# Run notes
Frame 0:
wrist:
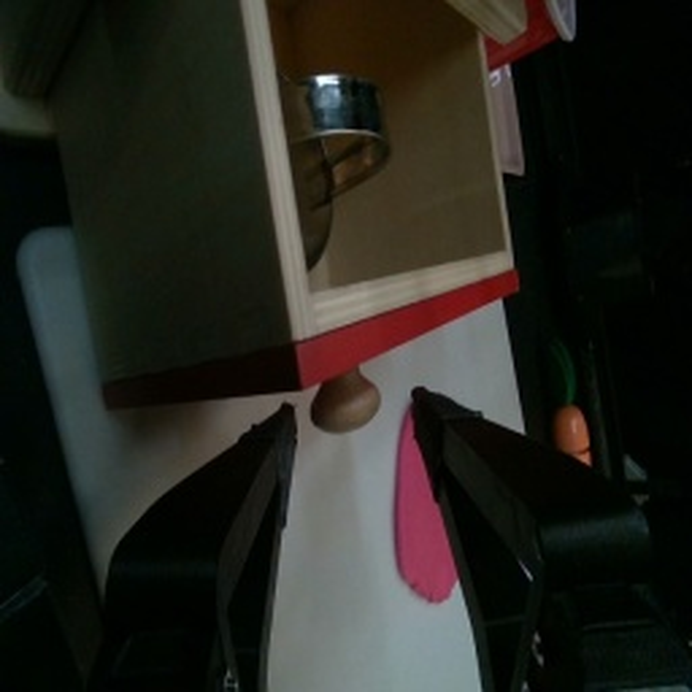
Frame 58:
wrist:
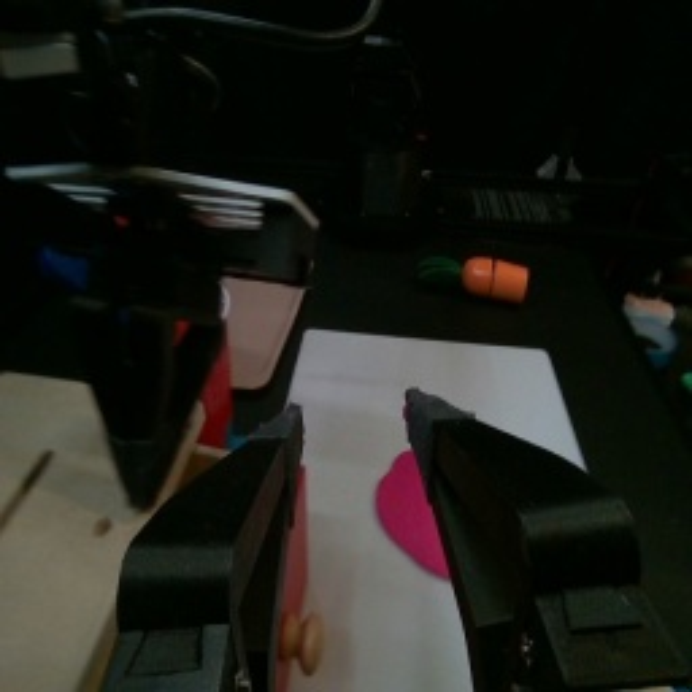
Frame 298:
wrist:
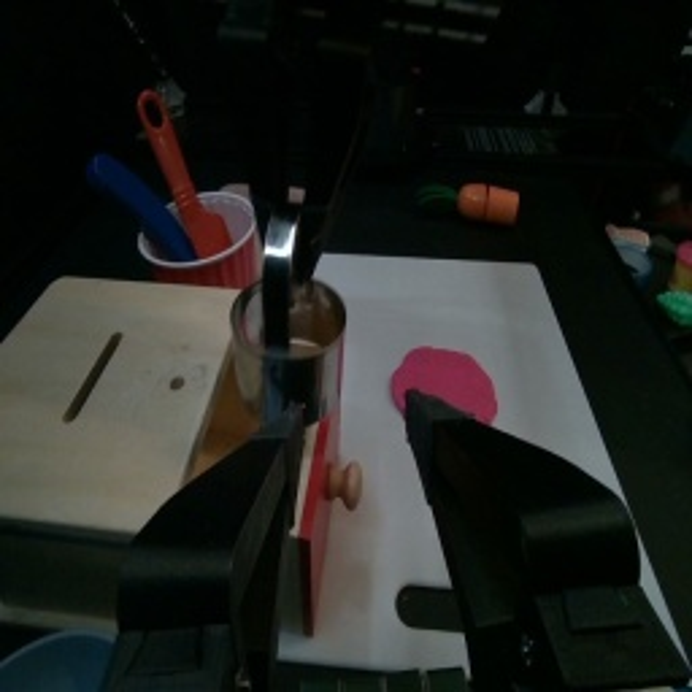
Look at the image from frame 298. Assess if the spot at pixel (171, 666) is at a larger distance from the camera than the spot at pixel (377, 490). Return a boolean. false
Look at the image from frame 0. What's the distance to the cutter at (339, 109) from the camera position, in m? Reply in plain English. I'd say 0.124 meters.
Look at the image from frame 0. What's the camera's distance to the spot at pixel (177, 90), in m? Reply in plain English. Its depth is about 0.076 meters.
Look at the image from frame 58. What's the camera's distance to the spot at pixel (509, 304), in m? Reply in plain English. 0.562 meters, roughly.
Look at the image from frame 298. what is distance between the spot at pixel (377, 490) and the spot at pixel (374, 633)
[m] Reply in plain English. I get 0.081 meters.
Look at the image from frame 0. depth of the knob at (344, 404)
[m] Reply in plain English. The depth is 0.122 meters.
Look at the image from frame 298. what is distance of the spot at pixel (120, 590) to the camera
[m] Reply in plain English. Roughly 0.070 meters from the viewpoint.
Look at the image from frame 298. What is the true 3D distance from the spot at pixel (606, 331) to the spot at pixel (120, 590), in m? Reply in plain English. Straight line: 0.507 meters.
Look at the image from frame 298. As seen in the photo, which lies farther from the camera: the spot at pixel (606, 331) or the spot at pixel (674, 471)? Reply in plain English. The spot at pixel (606, 331) is further.
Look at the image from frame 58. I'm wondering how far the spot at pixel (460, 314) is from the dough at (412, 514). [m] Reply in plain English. About 0.269 meters apart.
